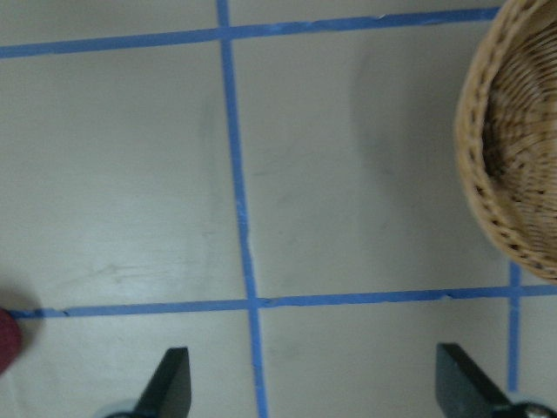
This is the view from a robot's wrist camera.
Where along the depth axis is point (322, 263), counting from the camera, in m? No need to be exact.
Approximately 0.36 m.
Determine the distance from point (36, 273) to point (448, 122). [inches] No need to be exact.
Roughly 15 in in a straight line.
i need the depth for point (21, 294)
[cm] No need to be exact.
Maybe 38 cm.
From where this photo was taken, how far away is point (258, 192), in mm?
Its depth is about 353 mm.
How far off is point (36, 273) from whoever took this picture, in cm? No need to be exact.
I'd estimate 38 cm.
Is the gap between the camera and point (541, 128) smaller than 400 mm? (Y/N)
Y
